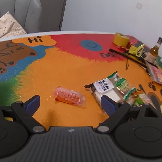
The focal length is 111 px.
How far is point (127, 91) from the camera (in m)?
0.254
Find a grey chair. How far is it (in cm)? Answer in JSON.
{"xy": [15, 11], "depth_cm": 76.1}
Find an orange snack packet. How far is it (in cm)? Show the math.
Pixel: (69, 97)
Opposite edges: (53, 92), (85, 101)
Apparent size = sqrt((85 - 53)**2 + (101 - 92)**2) = 33 px
True size ~ 6.8 cm
Depth = focal length * true size / apparent size = 111 * 6.8 / 33 = 22.9 cm
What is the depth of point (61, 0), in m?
1.646
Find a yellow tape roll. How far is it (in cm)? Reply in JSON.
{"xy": [121, 39], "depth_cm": 48.0}
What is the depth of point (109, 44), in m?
0.488
